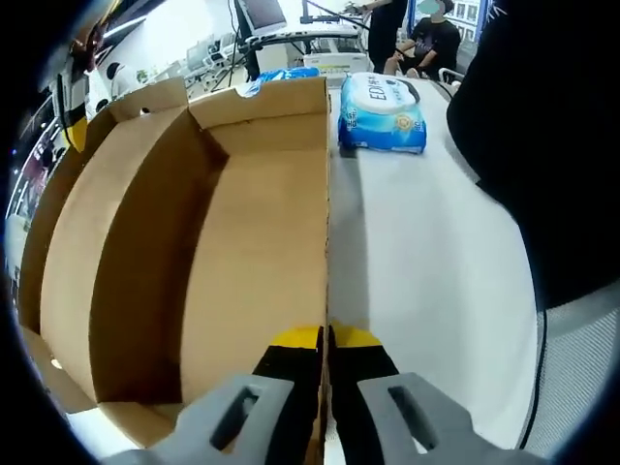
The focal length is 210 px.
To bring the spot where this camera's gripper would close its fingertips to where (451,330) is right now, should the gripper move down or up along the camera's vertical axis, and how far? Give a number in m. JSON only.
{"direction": "down", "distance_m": 0.027}

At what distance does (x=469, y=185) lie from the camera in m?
0.192

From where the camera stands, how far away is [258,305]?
144mm

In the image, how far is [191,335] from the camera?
0.436 ft

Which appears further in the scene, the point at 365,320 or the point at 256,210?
the point at 256,210

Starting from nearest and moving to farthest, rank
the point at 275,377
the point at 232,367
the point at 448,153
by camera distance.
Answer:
the point at 275,377 → the point at 232,367 → the point at 448,153

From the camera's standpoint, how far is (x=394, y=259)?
6.29 inches

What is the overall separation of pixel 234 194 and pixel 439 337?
0.749 feet

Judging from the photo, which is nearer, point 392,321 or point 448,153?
point 392,321

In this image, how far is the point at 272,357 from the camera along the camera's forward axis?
0.073 meters

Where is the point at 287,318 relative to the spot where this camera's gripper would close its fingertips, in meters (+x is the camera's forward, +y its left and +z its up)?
(0.015, 0.023, -0.010)

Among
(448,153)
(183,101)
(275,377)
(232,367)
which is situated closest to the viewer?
(275,377)

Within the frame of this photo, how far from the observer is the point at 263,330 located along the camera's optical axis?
136 mm

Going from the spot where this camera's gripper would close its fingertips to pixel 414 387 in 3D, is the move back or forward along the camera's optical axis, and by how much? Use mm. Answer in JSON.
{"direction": "back", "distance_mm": 76}

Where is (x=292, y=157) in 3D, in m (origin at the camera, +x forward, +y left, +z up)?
(0.209, 0.032, 0.085)

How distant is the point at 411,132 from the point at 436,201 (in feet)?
0.259

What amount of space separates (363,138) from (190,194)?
0.193 metres

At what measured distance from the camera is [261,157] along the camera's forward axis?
0.214m

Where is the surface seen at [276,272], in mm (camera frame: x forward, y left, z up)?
(155, 35, -29)

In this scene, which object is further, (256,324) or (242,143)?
(242,143)

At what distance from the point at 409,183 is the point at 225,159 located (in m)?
0.213

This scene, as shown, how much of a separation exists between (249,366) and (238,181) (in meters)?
0.177

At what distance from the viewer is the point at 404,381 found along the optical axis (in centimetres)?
5.2

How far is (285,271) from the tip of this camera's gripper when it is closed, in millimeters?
47

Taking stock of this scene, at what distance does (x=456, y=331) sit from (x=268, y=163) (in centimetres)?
24.4

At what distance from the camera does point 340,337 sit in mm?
87

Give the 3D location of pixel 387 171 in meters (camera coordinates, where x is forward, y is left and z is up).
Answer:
(0.202, -0.069, 0.068)
